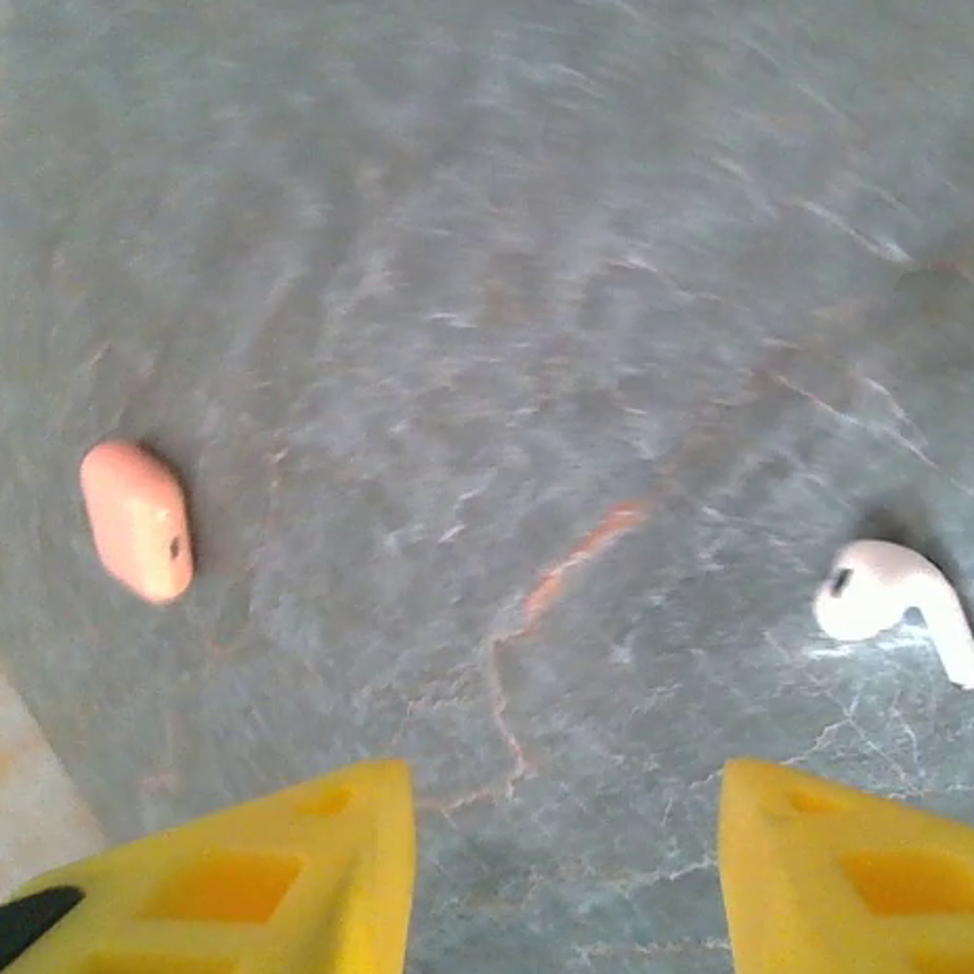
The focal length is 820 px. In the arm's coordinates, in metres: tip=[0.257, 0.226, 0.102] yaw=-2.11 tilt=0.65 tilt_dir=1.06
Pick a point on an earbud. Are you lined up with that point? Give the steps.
Earbud: pixel (880, 580)
Going straight down, the gripper lands at: (841, 512)
Error right in the picture ≈ 0.012 m
Error up in the picture ≈ -0.004 m
Picture right, in the arm's axes = (cos(yaw), sin(yaw)) = (cos(-2.11), sin(-2.11)) = (-0.513, -0.858)
Picture up, in the arm's axes = (-sin(yaw), cos(yaw)) = (0.858, -0.513)
Move = error right × picture right + error up × picture up = 0.012 × (-0.513, -0.858) + (-0.004) × (0.858, -0.513) = (-0.010, -0.008) m
Target = tip + move = (0.257, 0.226) + (-0.010, -0.008) = (0.247, 0.218) m
Distance to move = √((-0.010)² + (-0.008)²) = 0.013 m
Lined up (within 0.02 m)? 0.013 < 0.02, so yes
